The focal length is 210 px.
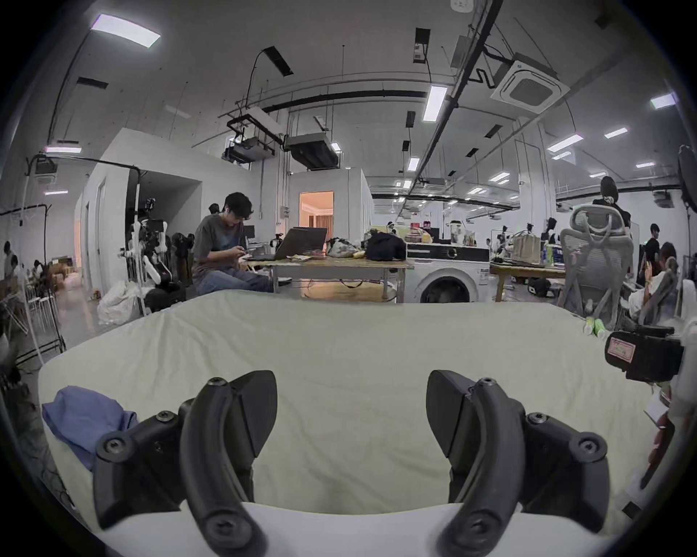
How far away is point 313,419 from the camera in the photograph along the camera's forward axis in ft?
0.921

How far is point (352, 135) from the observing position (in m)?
6.605

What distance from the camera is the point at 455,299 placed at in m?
1.310

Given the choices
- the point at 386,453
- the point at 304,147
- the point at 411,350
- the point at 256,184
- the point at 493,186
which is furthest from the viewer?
the point at 493,186

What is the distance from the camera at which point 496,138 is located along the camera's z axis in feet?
16.872

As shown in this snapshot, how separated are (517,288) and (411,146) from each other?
6.447m

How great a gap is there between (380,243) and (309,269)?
0.467m

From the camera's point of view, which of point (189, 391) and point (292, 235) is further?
point (292, 235)

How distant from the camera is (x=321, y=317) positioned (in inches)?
29.67

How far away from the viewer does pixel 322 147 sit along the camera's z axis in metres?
4.551

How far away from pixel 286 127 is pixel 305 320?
6278 mm

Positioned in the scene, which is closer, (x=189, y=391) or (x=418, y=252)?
(x=189, y=391)

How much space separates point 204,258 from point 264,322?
3.449 ft

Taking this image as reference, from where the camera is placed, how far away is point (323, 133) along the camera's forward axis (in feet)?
14.219

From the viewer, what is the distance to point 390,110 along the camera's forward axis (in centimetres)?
499.1

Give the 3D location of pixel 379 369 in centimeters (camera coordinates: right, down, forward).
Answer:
(6.9, 20.0, 42.8)

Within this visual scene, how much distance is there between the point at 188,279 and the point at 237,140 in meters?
3.751

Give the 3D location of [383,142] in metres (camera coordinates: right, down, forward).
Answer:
(1.351, -5.402, 6.962)

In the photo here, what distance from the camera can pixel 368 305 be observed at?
0.919m

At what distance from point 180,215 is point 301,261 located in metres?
4.898

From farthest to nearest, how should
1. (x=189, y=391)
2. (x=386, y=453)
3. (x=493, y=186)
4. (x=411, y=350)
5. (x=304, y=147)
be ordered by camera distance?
(x=493, y=186) > (x=304, y=147) > (x=411, y=350) > (x=189, y=391) > (x=386, y=453)

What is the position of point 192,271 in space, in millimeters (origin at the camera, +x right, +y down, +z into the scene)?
(-1196, -60, 1296)

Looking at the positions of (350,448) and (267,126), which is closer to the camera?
(350,448)
